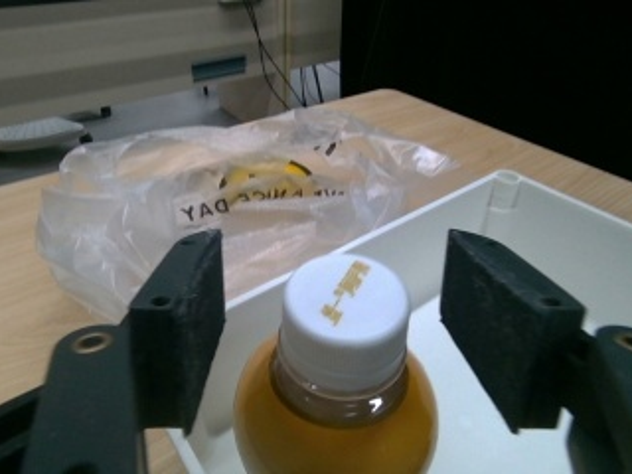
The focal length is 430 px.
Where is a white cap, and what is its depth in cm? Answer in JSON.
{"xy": [344, 301], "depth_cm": 9.8}
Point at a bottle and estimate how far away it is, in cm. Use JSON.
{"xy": [336, 403], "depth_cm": 10.2}
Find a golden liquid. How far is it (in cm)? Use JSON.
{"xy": [287, 445], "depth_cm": 10.8}
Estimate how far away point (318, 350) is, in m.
0.093
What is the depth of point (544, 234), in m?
0.313
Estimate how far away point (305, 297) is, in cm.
9.9
